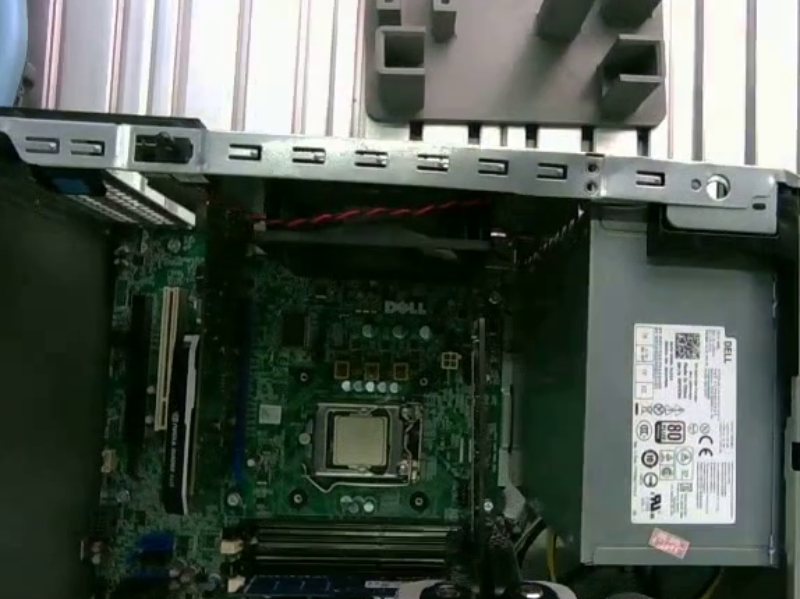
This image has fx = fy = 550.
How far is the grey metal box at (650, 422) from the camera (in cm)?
21.5
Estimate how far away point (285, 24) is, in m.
0.37
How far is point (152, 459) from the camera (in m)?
0.34
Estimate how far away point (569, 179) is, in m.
0.20
